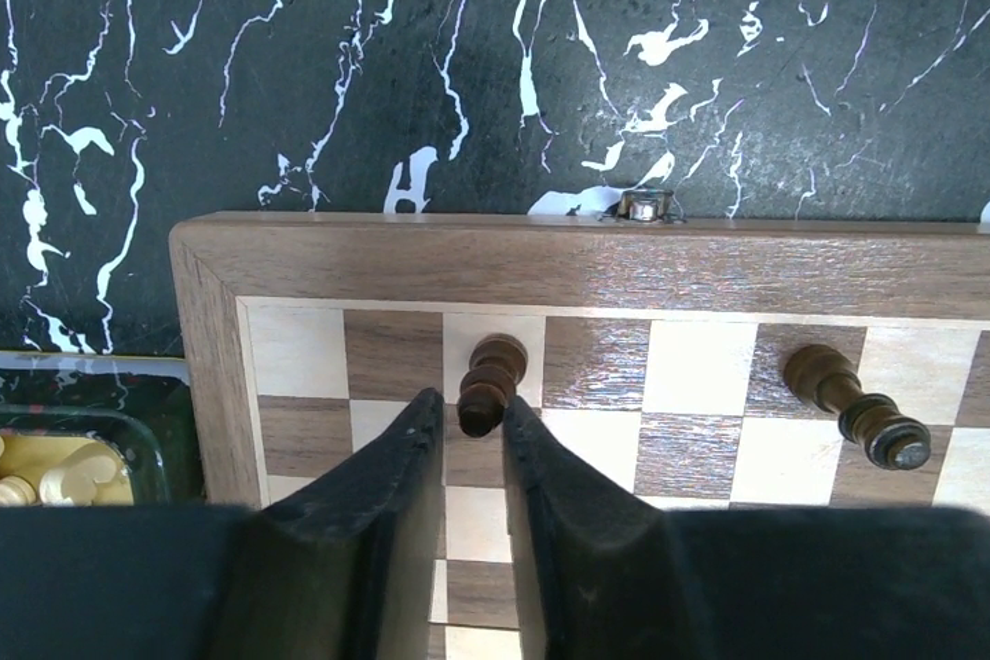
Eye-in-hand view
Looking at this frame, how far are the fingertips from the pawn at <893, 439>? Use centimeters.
9.7
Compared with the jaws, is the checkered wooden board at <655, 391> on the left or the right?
right
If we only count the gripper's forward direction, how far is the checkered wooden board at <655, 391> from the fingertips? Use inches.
0.8
